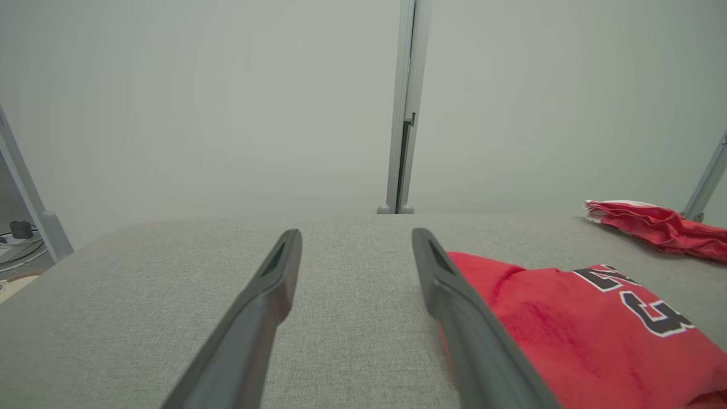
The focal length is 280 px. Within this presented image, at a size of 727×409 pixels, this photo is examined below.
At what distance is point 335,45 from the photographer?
638mm

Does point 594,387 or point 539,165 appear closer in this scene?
point 594,387

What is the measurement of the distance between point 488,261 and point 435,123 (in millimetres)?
564

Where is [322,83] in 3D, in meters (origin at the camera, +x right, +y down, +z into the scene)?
(-0.103, -0.323, 0.669)

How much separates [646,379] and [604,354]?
0.03m

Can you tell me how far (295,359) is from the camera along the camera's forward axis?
219 mm

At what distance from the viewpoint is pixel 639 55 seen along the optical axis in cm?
67.4

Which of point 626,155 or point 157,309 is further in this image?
point 626,155

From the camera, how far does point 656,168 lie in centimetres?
81.0

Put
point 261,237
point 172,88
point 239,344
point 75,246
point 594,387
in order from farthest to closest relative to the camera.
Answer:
point 75,246 > point 172,88 > point 261,237 > point 594,387 > point 239,344

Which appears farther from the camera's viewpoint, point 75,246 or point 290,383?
point 75,246

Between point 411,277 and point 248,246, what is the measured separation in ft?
0.71

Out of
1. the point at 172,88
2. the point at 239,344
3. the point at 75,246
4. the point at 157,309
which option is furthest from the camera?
the point at 75,246

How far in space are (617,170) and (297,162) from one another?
94.7 cm

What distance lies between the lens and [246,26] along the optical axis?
599mm

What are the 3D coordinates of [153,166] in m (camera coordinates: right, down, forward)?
(-0.547, -0.131, 0.699)

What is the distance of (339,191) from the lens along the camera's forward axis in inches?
31.34

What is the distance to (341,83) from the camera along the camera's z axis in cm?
67.4

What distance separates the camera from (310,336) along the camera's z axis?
0.24 meters

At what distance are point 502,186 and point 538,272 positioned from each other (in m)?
0.64

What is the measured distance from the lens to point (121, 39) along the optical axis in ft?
1.87

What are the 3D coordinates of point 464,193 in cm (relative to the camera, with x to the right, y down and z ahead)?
(29.9, -6.9, 83.1)

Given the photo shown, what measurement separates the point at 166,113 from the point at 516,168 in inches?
36.92
